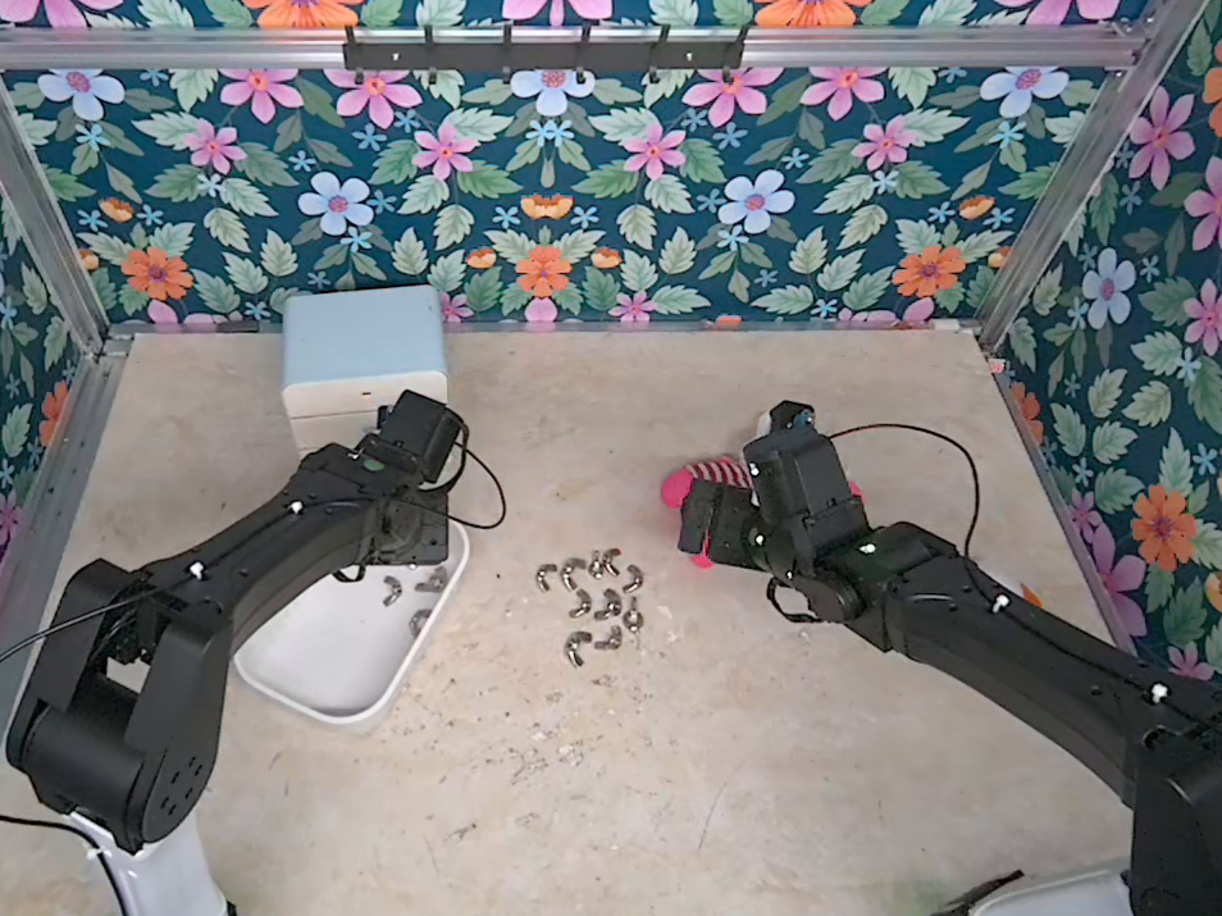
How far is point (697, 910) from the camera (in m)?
0.80
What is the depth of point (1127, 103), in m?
0.99
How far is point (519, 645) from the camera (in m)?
0.95
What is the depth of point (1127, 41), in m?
0.94
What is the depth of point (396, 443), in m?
0.75
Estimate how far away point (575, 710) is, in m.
0.91
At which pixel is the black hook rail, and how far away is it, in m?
(666, 51), 0.934 m
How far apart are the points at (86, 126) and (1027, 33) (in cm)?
99.8
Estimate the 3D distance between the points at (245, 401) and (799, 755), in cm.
73.6
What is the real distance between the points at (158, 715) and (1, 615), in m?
0.67
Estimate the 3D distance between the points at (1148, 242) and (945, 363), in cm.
27.2
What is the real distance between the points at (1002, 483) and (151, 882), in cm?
99.6
